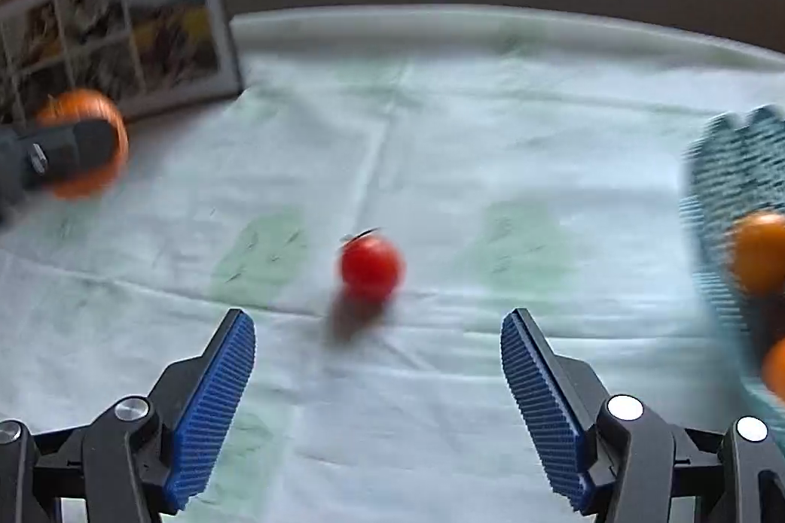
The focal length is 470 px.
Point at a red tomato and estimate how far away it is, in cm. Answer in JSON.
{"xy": [372, 266], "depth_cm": 18.8}
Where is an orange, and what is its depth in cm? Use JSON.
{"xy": [765, 245], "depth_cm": 14.1}
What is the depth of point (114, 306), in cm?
20.7
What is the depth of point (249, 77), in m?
0.370
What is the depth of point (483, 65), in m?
0.339
